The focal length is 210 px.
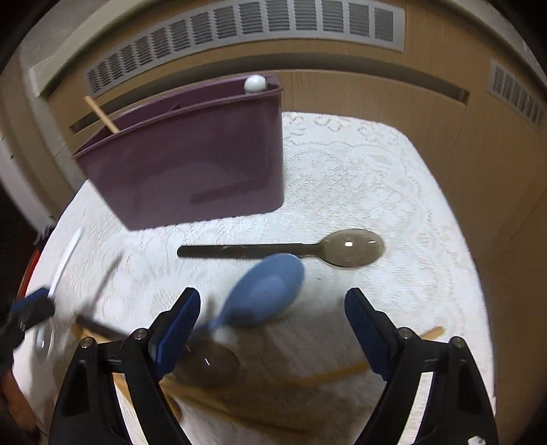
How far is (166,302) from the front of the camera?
14.4 cm

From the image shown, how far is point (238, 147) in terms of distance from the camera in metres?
0.138

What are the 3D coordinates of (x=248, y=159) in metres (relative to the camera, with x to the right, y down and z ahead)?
(-0.018, -0.053, 0.147)

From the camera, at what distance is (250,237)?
0.175 metres

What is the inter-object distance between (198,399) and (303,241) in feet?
0.469

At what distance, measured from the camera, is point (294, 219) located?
7.19 inches

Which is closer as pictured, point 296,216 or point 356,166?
point 296,216

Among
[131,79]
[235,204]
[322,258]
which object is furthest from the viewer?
[131,79]

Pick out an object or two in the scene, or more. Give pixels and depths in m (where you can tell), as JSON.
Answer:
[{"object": "chopsticks", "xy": [325, 377], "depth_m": 0.105}, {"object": "blurred blue spoon", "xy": [263, 291], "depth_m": 0.132}, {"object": "lace-covered worktop", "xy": [376, 178]}]

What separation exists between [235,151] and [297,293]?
10.7cm

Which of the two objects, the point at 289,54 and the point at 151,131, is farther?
the point at 289,54

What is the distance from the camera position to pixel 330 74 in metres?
0.241

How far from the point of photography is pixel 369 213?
0.179m

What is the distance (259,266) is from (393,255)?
0.108 meters

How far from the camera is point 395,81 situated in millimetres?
224

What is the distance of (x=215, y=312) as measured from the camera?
0.138 meters

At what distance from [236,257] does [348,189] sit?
0.419ft

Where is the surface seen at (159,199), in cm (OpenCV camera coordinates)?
(-9.9, -2.9, 16.4)
